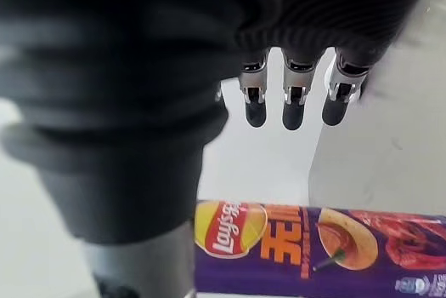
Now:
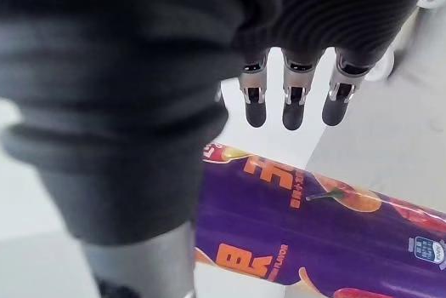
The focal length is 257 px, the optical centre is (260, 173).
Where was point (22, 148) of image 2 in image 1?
on the gripper
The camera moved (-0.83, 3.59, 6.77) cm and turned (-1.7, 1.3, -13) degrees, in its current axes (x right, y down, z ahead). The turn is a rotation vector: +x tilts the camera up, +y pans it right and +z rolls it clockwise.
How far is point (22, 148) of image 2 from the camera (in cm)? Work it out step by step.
Same point in image 1: it moves with the camera, so can't triangulate
Estimated depth: about 4.6 cm
